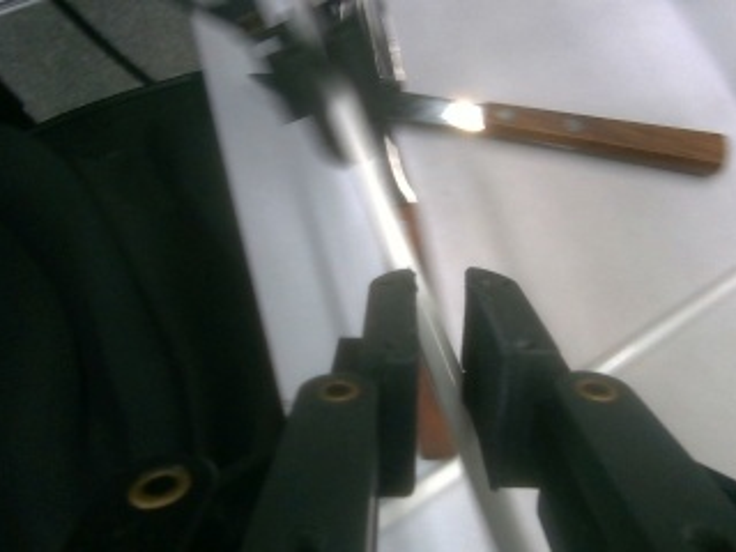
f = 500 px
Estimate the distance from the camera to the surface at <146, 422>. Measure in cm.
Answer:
24.0 cm
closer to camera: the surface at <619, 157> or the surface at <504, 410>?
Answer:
The surface at <504, 410>
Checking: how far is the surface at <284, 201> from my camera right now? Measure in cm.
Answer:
21.9 cm
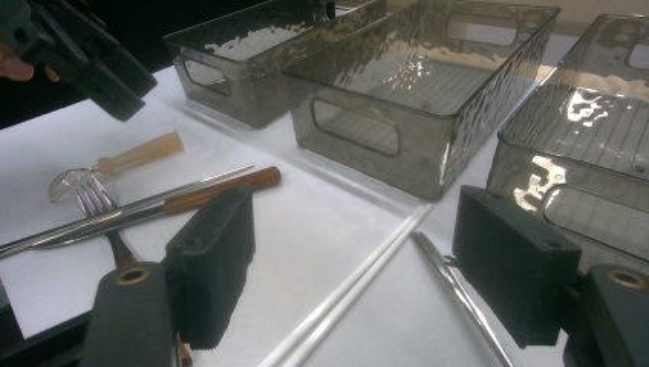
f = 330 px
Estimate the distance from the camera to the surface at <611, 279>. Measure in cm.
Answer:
6.2 cm
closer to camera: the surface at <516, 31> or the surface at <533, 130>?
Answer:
The surface at <533, 130>
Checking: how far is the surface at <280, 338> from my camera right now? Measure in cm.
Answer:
18.9 cm
